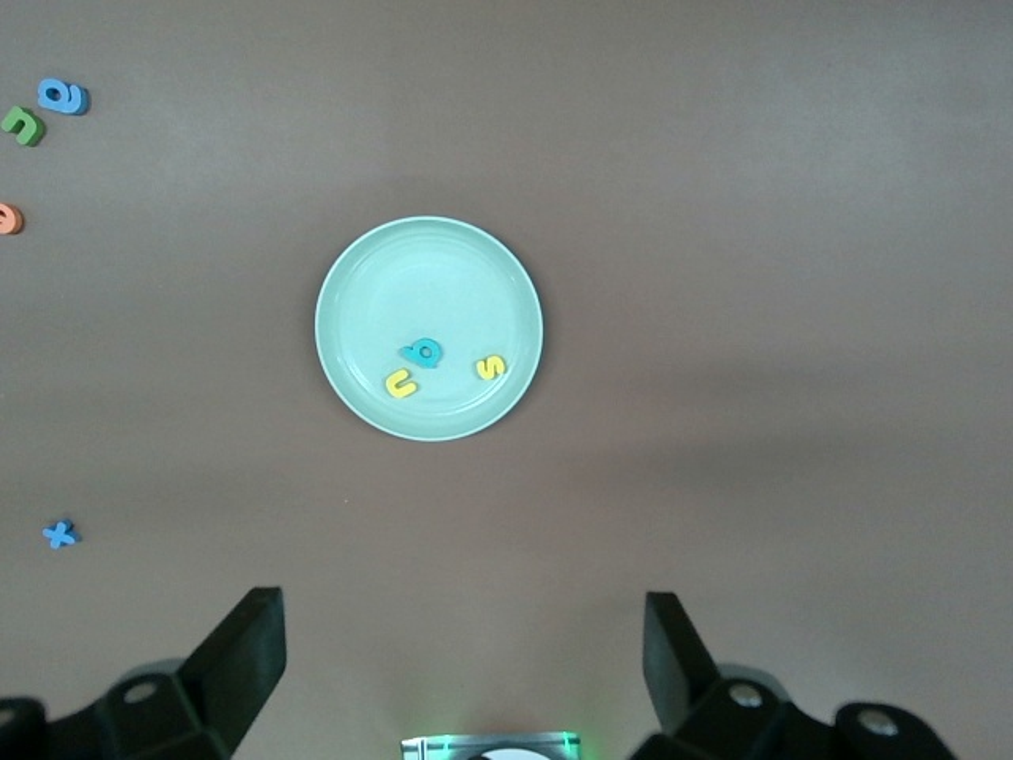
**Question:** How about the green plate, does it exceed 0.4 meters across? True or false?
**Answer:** false

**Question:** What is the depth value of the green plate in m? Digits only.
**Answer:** 0.542

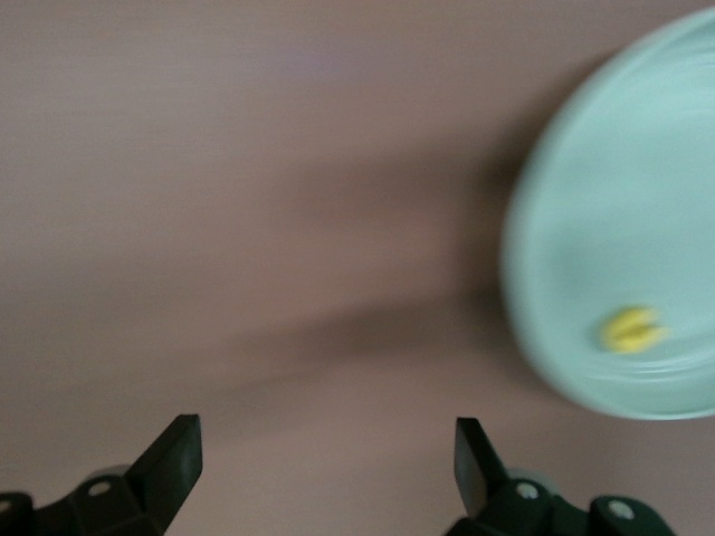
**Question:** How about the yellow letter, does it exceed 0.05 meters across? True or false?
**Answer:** false

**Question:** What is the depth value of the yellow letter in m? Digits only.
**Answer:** 0.232

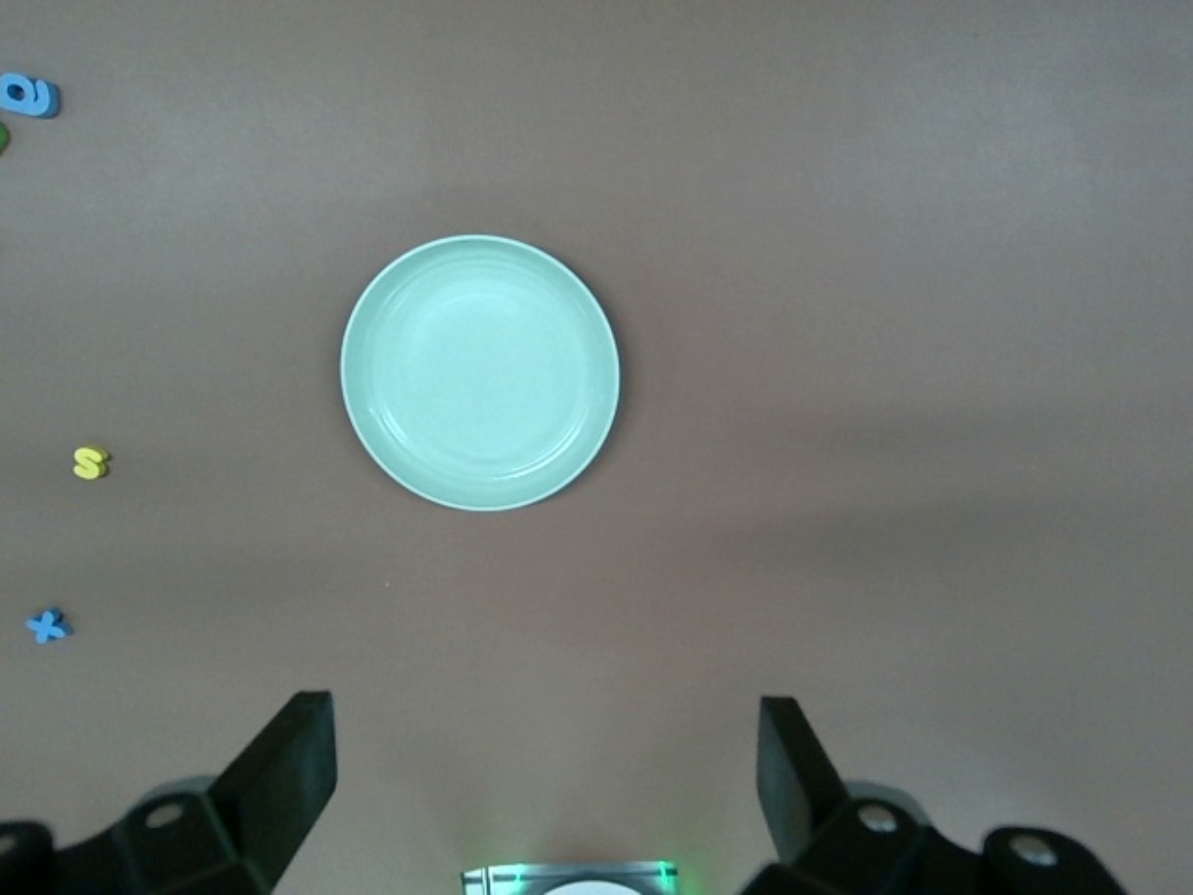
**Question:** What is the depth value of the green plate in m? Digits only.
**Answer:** 0.534

